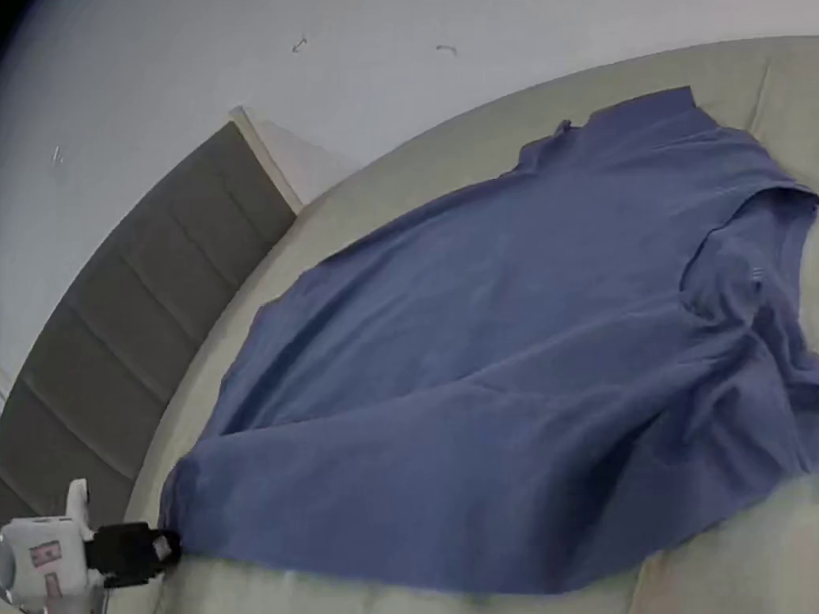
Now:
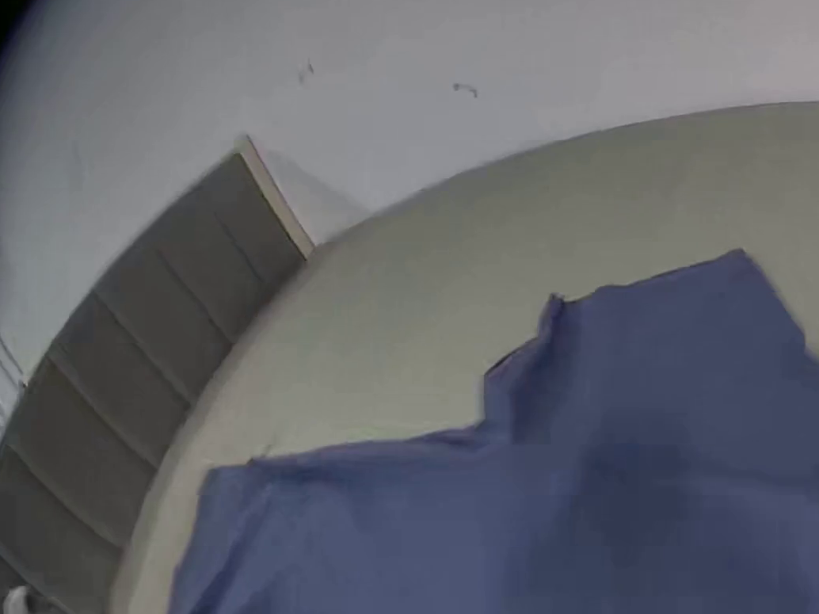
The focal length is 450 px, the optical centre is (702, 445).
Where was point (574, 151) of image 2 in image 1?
[546, 90]
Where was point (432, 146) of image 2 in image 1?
[419, 101]
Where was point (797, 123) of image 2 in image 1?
[729, 53]
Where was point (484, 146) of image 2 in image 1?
[465, 97]
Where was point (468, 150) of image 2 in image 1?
[451, 102]
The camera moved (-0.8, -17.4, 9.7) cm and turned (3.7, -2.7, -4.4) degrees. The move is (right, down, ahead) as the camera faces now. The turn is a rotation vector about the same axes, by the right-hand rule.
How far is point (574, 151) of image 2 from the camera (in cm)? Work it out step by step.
Same point in image 1: (546, 90)
Lens distortion: too large to triangulate
Depth ≈ 57.7 cm
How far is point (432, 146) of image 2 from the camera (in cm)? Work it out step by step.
Same point in image 1: (419, 101)
Lens distortion: too large to triangulate
Depth ≈ 63.5 cm
